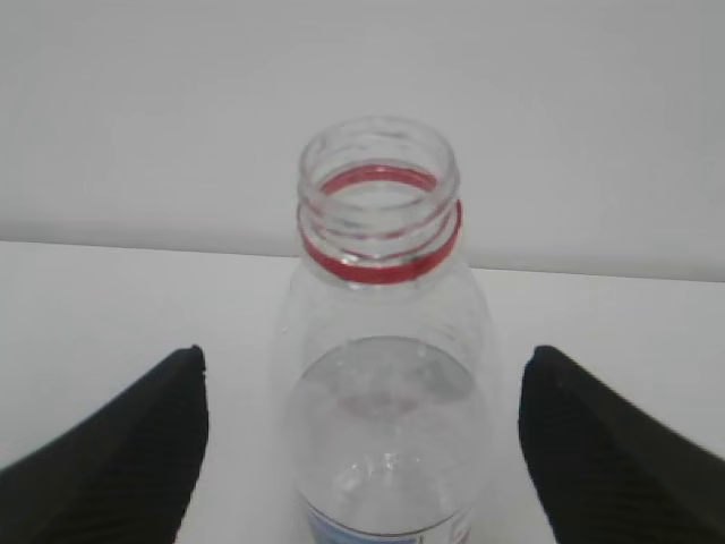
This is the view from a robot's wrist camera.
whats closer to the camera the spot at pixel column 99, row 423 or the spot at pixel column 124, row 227 The spot at pixel column 99, row 423
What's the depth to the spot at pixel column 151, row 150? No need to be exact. 14 inches
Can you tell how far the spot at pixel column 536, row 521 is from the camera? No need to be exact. 10 inches
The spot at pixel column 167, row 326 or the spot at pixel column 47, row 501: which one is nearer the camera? The spot at pixel column 47, row 501
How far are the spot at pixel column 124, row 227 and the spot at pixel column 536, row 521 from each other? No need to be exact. 13 inches
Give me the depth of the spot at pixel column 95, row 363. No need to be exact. 13 inches
